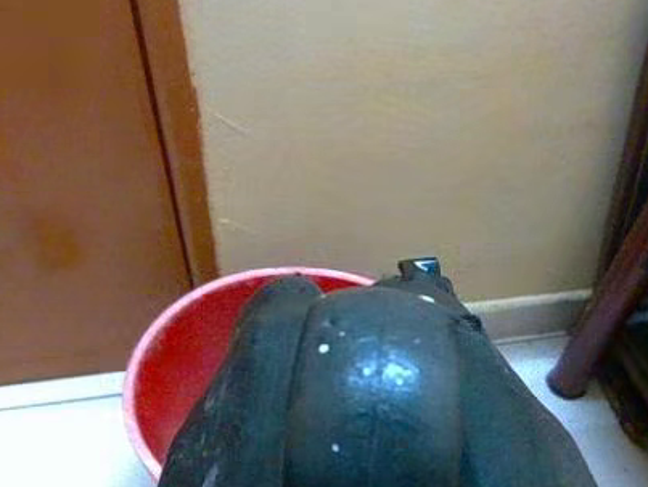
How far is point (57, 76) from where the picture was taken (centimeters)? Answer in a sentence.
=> Point (57, 76) has a depth from the camera of 55.9 centimeters.
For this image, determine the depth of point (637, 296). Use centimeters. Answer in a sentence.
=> Point (637, 296) lies at roughly 73.8 centimeters from the camera.
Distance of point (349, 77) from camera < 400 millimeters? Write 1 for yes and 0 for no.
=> 0
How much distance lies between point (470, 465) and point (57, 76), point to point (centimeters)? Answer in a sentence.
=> The real-world distance between point (470, 465) and point (57, 76) is approximately 57.9 centimeters.
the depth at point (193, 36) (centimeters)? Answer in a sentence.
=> From the lens, point (193, 36) is about 55.6 centimeters away.
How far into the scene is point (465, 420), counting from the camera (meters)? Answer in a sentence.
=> Seen from the camera, point (465, 420) lies at a depth of 0.064 meters.
